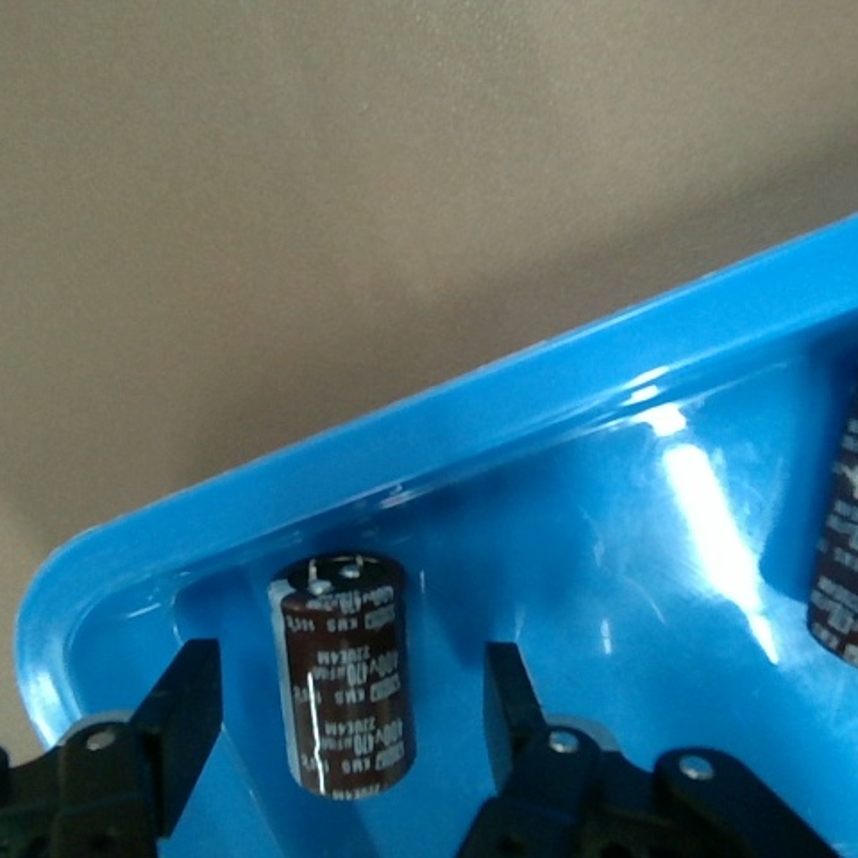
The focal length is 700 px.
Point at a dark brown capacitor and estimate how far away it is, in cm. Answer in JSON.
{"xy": [338, 603], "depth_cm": 13.8}
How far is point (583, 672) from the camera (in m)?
0.163
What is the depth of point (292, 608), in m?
0.140
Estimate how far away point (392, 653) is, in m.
0.144
